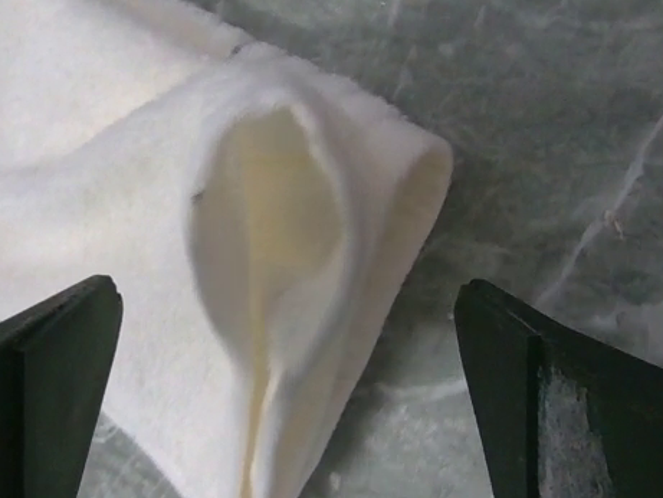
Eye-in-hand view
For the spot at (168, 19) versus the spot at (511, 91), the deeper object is the spot at (168, 19).
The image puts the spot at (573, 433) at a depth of nine centimetres.
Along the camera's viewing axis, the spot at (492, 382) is twelve centimetres out.
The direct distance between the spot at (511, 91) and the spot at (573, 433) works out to ten centimetres.
